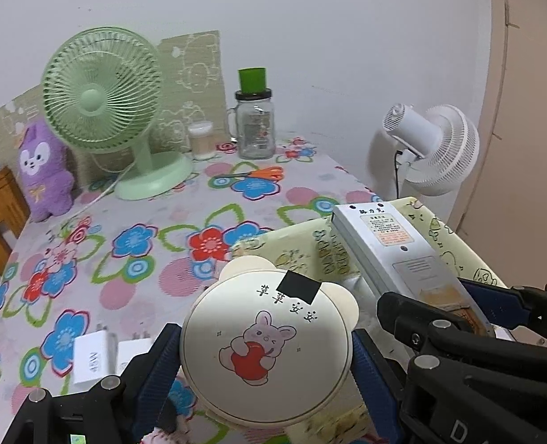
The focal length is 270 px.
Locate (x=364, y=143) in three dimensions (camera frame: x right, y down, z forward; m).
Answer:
(0.287, -0.254, 0.817)

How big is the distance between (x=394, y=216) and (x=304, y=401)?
0.127 m

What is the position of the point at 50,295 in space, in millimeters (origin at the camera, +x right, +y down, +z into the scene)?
(-327, 96, 292)

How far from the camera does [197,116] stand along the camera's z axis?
595mm

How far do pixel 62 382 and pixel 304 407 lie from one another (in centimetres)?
28.6

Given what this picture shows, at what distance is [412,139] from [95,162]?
0.796m

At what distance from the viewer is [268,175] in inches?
19.80

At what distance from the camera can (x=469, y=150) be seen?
562mm

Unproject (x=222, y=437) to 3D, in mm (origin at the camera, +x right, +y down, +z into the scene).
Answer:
(-41, 176, 171)

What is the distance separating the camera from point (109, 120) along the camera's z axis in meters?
0.338

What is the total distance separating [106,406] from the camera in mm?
53

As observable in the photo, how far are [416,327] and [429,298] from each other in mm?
32

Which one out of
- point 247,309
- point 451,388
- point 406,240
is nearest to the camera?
point 451,388

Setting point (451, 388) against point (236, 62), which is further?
point (236, 62)

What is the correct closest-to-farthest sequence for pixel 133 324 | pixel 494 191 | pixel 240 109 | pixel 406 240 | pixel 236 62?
pixel 406 240
pixel 133 324
pixel 240 109
pixel 236 62
pixel 494 191

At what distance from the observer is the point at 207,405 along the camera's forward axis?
3.35 inches

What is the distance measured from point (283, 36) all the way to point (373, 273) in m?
0.625

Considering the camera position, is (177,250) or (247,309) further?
(177,250)

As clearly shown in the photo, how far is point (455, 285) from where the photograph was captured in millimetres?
118

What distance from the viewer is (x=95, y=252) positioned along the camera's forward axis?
35.9cm

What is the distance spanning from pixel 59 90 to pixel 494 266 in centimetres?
153.8

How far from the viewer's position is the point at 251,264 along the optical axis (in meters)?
0.134

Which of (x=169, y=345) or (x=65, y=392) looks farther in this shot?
(x=65, y=392)
